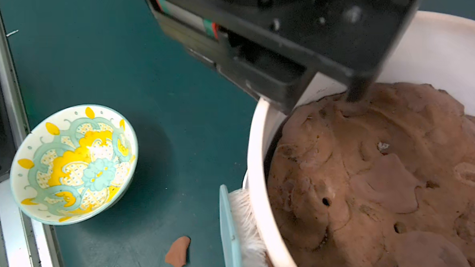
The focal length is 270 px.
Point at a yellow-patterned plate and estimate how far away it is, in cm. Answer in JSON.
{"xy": [75, 162], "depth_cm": 32.6}
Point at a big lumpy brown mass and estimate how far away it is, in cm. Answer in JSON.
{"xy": [402, 205], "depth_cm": 18.0}
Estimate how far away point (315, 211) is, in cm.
18.3
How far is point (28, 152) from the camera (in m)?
0.297
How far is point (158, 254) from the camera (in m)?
0.293
